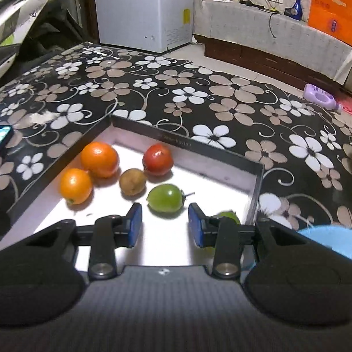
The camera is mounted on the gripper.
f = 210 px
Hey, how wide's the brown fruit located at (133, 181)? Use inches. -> around 1 inch
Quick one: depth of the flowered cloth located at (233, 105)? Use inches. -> around 13 inches
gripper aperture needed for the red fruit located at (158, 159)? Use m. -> around 0.03 metres
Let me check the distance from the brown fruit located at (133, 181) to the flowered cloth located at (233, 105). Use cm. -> around 22 centimetres
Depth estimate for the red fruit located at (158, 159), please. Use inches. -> around 8 inches
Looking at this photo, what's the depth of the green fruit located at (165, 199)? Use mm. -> around 178 millimetres
